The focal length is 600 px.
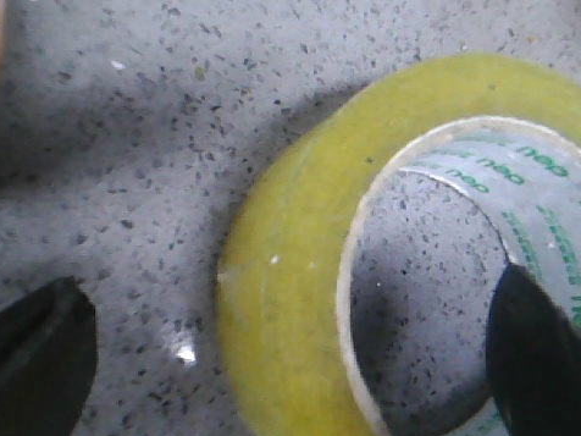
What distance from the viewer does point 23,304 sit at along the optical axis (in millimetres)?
90

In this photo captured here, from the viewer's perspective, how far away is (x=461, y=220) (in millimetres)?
181

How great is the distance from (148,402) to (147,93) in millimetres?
78

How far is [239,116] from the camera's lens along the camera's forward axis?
16.5 centimetres

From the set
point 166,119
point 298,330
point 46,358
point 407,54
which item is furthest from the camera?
point 407,54

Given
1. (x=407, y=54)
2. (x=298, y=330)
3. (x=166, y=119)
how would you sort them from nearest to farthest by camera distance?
(x=298, y=330)
(x=166, y=119)
(x=407, y=54)

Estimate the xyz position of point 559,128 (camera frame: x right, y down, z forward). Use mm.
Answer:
(61, -20, 135)

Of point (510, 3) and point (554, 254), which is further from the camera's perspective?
point (510, 3)

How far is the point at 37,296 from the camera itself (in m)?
0.092

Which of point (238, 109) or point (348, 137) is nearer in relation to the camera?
point (348, 137)

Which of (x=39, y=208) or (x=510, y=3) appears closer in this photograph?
(x=39, y=208)

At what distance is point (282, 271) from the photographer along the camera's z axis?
0.362 feet

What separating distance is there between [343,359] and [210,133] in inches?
3.07

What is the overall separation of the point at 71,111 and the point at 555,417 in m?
0.127

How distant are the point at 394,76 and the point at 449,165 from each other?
0.048 m

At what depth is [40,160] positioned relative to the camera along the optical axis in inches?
5.85

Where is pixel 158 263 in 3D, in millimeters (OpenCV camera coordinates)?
(-34, 11, 154)

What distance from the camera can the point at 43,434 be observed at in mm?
89

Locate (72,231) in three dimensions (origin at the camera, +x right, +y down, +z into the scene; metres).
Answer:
(-0.053, 0.003, 0.149)

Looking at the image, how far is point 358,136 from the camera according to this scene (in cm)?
11.9

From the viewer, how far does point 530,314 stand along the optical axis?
0.305ft

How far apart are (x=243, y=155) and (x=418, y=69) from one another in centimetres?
5.7
